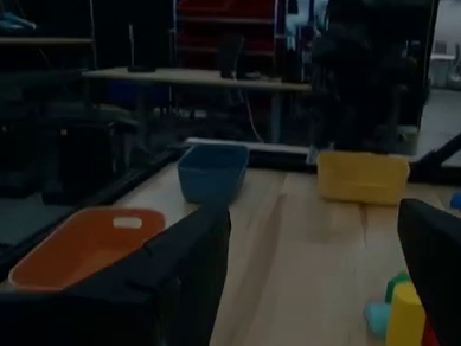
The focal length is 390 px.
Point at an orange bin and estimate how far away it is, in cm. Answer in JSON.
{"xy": [102, 232], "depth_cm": 44.4}
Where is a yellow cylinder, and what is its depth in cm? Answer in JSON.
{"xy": [408, 314], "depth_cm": 30.8}
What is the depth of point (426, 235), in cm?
9.1
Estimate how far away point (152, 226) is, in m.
0.442
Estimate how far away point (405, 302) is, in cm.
30.7
